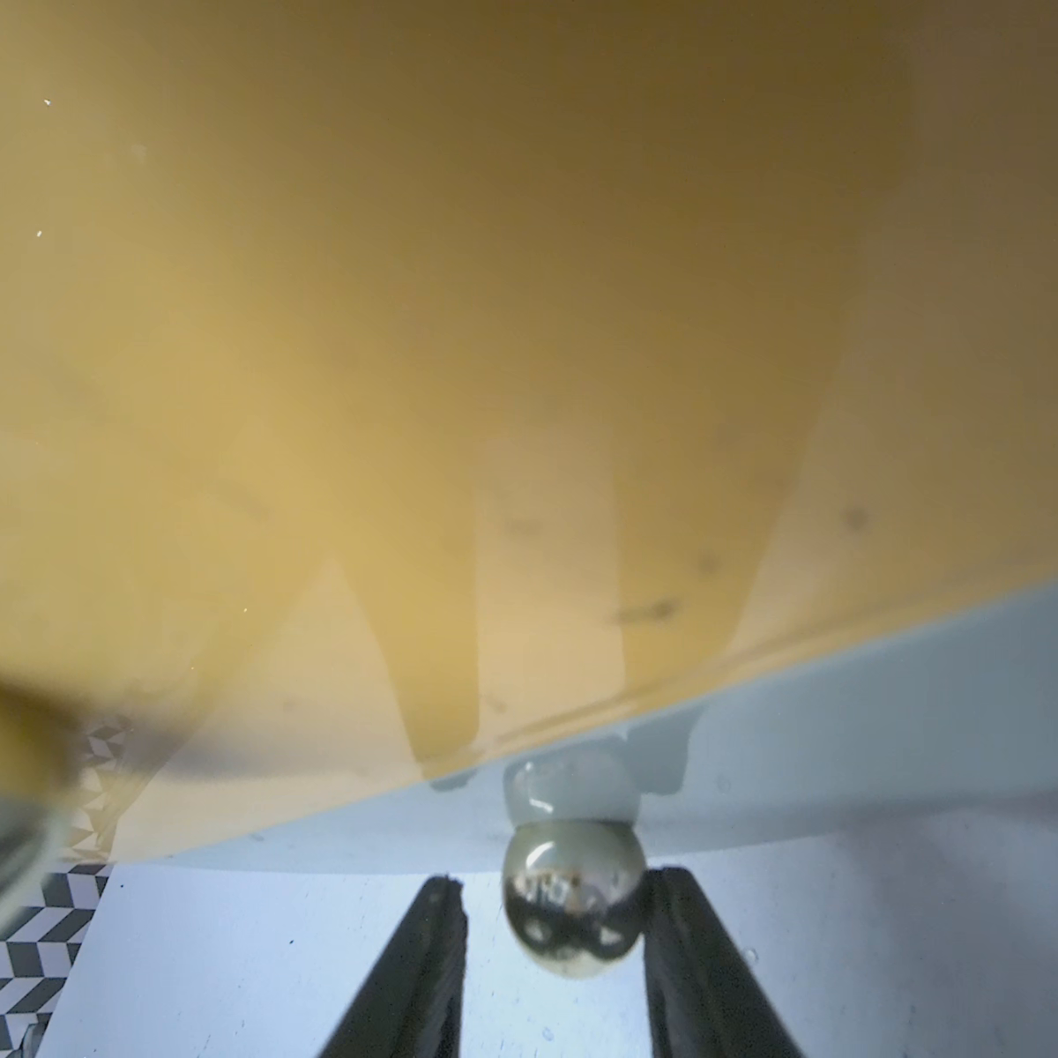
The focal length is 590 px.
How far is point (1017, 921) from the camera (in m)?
0.094
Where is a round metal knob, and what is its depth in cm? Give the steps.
Position in the image: (563, 927)
Opposite edges: (503, 895), (642, 902)
Span in pixels = √((642 − 503)² + (902 − 895)²) = 139 px
Physical span ≈ 1.9 cm
Depth = focal length × physical span ÷ span in pixels = 590 × 1.9 ÷ 139 = 8.1 cm
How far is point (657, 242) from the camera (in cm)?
2.7
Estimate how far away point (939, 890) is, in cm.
10.2
